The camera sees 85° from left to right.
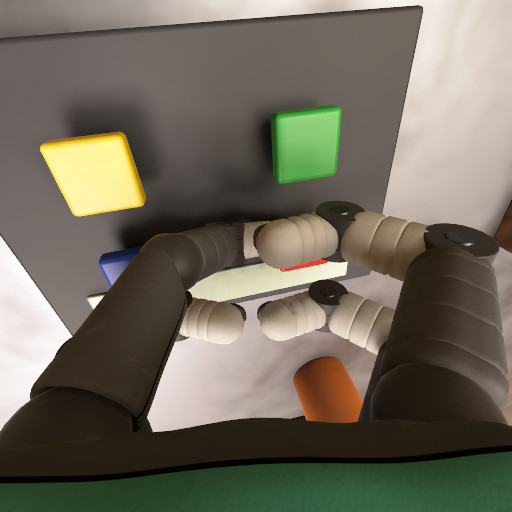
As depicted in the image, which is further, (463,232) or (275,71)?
(275,71)

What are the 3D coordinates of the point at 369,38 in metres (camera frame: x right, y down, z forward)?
(0.043, -0.082, 0.104)

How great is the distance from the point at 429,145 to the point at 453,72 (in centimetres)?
3.6

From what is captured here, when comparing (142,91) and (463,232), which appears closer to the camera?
(463,232)

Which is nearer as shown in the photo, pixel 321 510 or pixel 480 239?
pixel 321 510

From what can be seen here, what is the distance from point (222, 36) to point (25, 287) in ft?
0.533

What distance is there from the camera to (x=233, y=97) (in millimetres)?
105

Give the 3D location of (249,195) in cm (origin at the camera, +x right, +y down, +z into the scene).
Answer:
(-0.3, -2.8, 12.9)

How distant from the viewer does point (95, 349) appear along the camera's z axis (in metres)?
0.048

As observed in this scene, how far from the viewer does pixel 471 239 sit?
7.3cm

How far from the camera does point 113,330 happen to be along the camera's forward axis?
52mm

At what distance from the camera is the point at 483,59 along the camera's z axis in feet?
0.463

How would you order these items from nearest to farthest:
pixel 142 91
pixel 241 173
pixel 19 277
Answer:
1. pixel 142 91
2. pixel 241 173
3. pixel 19 277

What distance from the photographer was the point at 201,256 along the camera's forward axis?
0.084 m

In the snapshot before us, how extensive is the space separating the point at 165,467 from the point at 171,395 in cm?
24.2

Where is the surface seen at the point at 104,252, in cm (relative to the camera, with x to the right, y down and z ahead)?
(-7.1, -0.2, 12.9)

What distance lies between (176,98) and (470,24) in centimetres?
14.4

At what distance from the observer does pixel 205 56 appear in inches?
3.80

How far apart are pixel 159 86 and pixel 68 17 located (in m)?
0.043

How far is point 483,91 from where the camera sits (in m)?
0.150

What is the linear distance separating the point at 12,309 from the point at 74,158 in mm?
126

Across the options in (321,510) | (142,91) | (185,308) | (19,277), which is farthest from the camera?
(19,277)

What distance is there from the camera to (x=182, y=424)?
272 millimetres
